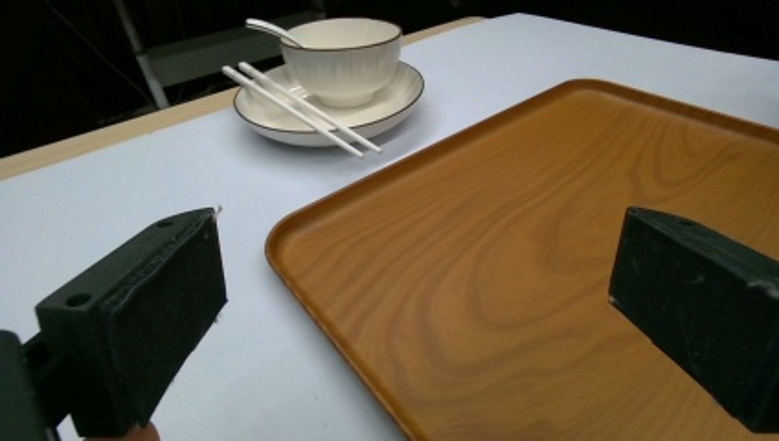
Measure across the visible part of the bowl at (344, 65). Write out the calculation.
Real size ≈ 10.3 cm
Opposite edges: (285, 62), (397, 62)
Apparent size = 397 - 285 = 112 px
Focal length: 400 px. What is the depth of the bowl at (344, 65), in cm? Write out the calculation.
Distance = focal length · real size / apparent size = 400 · 10.3 / 112 = 36.8 cm
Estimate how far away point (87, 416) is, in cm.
6.1
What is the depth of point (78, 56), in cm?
144.5
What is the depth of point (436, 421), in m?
0.174
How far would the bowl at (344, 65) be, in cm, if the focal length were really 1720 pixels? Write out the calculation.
Distance = focal length · real size / apparent size = 1720 · 10.3 / 112 = 158.2 cm
